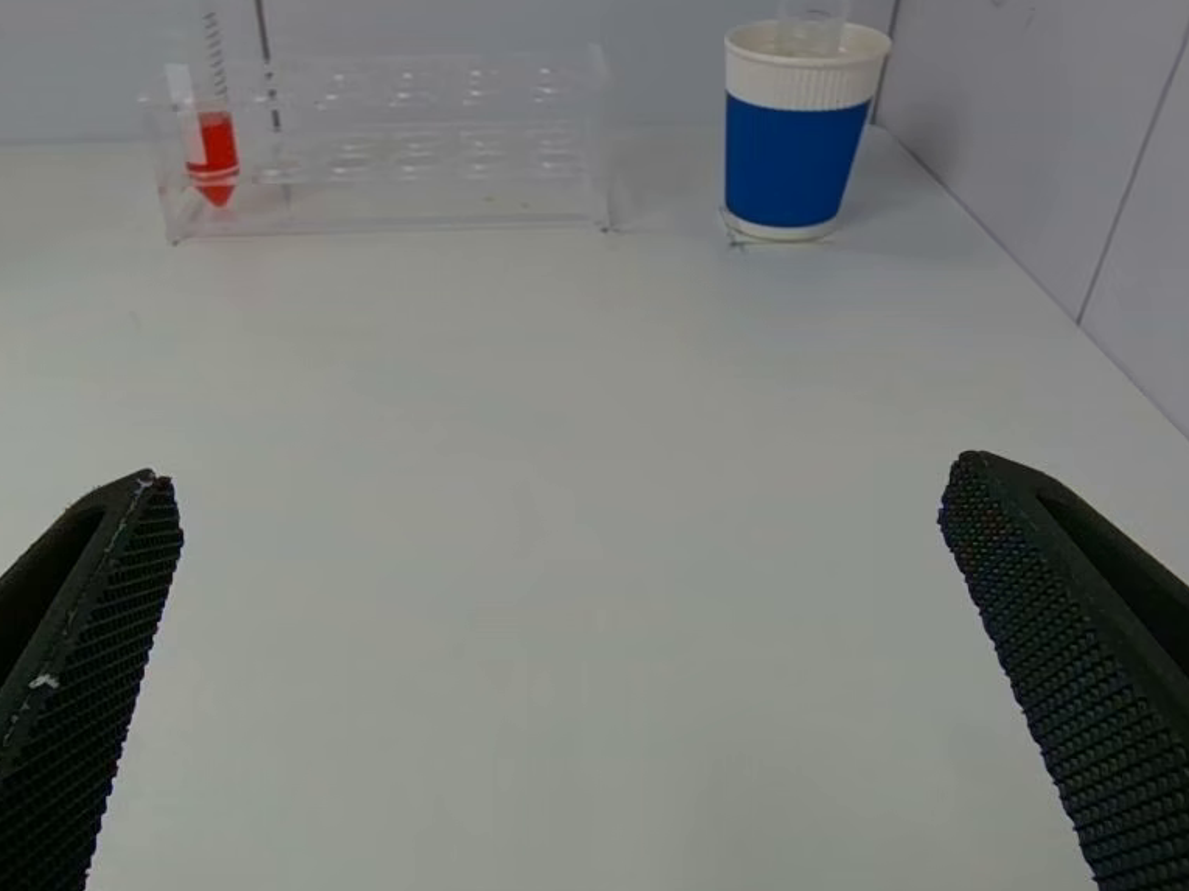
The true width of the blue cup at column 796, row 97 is 6.3 cm.
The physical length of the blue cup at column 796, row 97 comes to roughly 8.9 cm.
